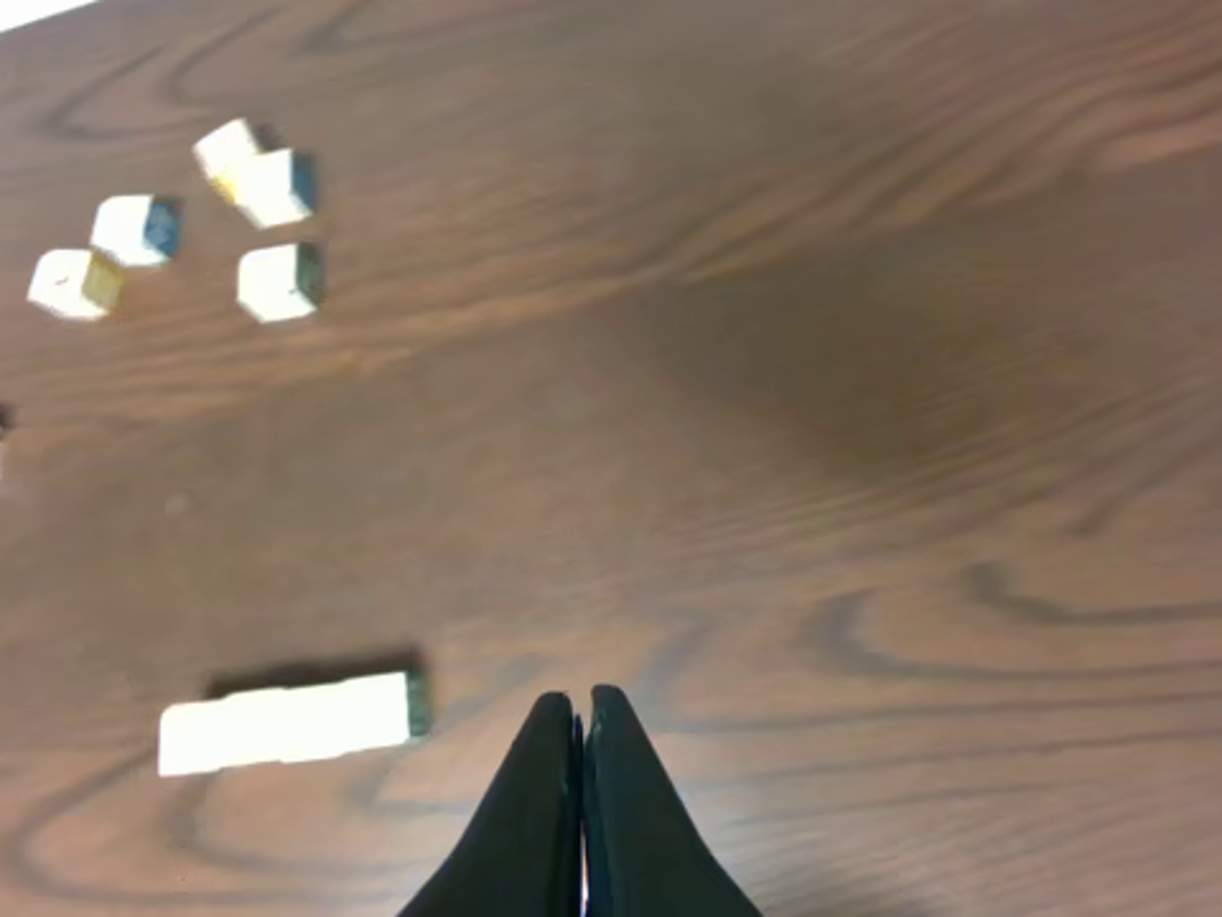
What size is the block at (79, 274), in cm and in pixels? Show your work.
Real size ≈ 4.4 cm
Endpoints: (65, 318), (87, 250)
Apparent size = sqrt((87 - 65)^2 + (318 - 250)^2) = 71 px
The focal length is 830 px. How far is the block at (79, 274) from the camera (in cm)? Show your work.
Depth = focal length * real size / apparent size = 830 * 4.4 / 71 = 51.4 cm
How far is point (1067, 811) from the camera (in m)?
0.345
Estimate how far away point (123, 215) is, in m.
0.490
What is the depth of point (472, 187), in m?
0.489
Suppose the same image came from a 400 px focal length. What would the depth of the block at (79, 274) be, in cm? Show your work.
Depth = focal length * real size / apparent size = 400 * 4.4 / 71 = 24.8 cm
